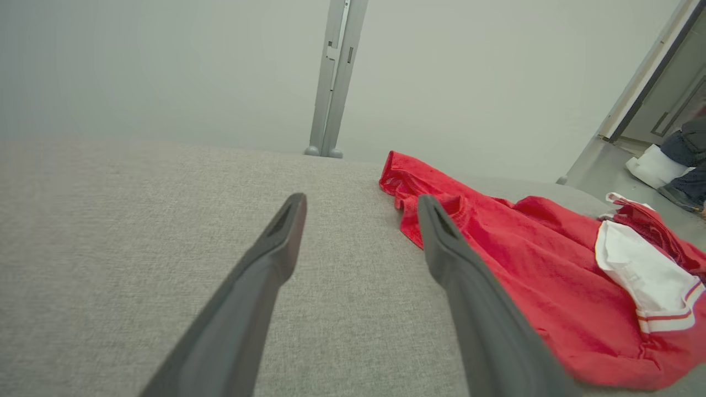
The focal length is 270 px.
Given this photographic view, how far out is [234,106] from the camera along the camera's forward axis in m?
0.63

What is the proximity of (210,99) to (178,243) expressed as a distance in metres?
0.51

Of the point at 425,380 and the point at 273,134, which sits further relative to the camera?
the point at 273,134

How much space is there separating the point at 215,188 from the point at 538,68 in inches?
35.45

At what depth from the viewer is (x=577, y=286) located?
25.8 centimetres

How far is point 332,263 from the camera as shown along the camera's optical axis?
233 millimetres

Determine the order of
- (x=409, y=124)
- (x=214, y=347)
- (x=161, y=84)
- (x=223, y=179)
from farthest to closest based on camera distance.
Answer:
(x=409, y=124)
(x=161, y=84)
(x=223, y=179)
(x=214, y=347)

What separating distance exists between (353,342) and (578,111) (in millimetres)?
1107

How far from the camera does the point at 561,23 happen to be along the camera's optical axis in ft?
2.29

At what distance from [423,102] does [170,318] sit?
2.384 feet

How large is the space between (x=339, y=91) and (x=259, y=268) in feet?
2.16

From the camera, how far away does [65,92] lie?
1.747 feet

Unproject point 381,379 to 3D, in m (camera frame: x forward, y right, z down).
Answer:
(0.169, 0.018, 0.121)

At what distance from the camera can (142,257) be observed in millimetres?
200

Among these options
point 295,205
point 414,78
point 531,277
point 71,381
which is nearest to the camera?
point 295,205

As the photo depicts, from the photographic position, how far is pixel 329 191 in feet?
1.08

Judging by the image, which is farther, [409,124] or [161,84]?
[409,124]

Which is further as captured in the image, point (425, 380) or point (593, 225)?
point (593, 225)

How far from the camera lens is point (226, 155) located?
0.36m

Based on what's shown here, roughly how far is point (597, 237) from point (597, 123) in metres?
0.91

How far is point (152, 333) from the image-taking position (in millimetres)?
160

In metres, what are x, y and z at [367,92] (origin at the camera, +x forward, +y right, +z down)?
(0.689, 0.039, -0.251)

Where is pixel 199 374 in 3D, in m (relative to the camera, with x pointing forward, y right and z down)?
(0.049, -0.029, 0.035)
